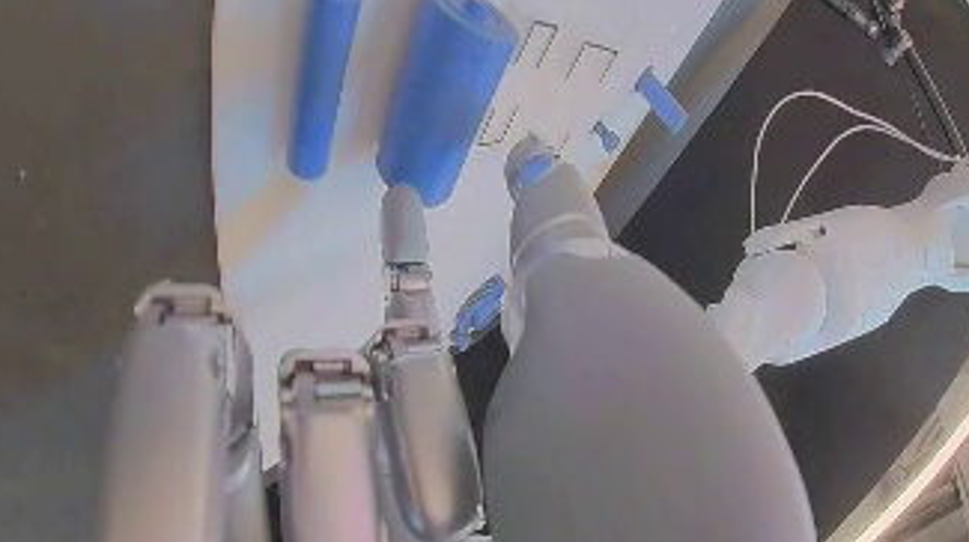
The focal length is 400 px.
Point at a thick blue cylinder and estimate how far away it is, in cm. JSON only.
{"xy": [460, 46], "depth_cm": 10.7}
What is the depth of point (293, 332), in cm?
19.5
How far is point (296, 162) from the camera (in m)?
0.112
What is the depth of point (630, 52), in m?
0.245
